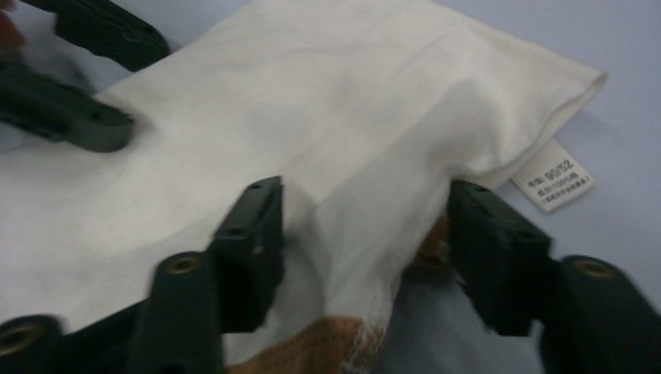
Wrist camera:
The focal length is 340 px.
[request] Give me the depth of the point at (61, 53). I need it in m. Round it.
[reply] 0.16
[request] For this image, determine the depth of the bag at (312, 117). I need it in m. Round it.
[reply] 0.12
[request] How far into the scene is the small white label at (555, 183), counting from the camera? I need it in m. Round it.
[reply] 0.11
